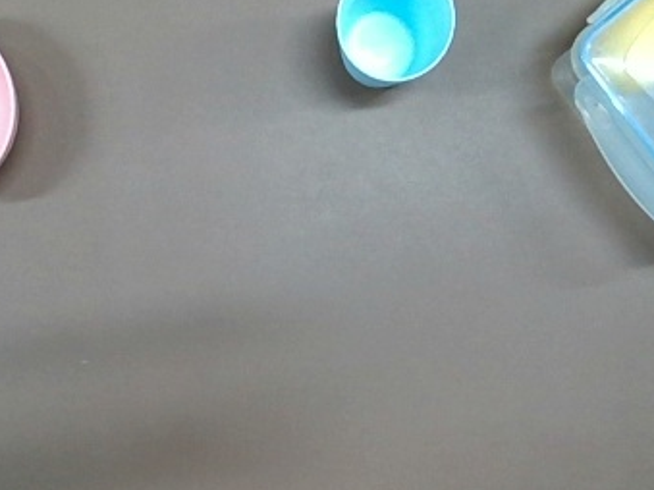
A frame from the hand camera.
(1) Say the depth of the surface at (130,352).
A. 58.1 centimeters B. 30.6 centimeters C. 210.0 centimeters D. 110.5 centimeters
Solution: A.
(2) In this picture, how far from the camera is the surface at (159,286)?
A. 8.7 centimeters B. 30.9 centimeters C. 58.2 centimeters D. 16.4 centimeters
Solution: C.
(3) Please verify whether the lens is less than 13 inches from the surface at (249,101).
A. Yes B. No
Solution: B.
